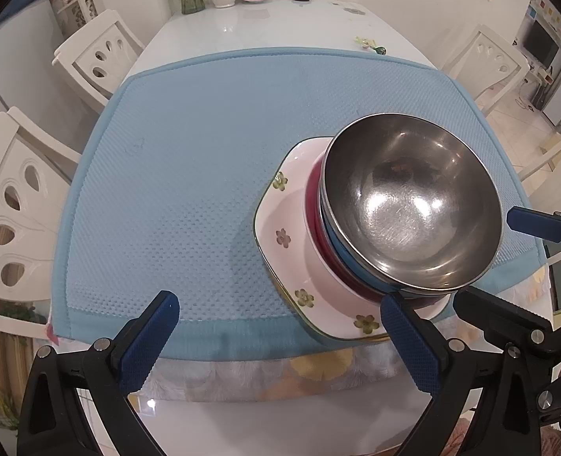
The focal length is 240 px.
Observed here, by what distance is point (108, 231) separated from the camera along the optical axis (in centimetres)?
23.4

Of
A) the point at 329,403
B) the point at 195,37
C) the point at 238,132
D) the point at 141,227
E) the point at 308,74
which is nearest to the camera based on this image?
the point at 329,403

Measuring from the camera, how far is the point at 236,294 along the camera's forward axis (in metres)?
0.216

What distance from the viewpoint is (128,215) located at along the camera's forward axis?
24.2 centimetres

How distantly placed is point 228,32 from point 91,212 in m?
0.522

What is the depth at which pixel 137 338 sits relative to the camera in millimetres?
70

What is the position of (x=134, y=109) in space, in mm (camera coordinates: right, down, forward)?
(-247, -199, 315)

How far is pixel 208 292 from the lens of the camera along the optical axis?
0.215 meters

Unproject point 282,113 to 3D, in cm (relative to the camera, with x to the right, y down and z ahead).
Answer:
(0.3, -16.0, 30.8)

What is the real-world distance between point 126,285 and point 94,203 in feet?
0.425

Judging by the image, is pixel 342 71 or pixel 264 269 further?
pixel 342 71

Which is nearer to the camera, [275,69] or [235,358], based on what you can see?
[235,358]

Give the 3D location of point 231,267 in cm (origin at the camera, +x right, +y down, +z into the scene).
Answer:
(-4.7, 3.8, 22.6)

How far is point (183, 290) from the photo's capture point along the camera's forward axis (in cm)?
21.5

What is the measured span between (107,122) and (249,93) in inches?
9.93

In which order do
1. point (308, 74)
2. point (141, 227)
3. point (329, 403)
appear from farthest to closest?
point (308, 74) > point (141, 227) > point (329, 403)

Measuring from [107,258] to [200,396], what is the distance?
0.586ft

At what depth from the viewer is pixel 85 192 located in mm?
253

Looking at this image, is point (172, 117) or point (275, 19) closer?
point (172, 117)

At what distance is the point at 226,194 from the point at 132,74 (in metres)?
0.431

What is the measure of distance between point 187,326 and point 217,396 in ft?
0.242

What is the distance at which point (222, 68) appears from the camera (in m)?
0.354

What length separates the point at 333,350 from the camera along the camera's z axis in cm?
19.8
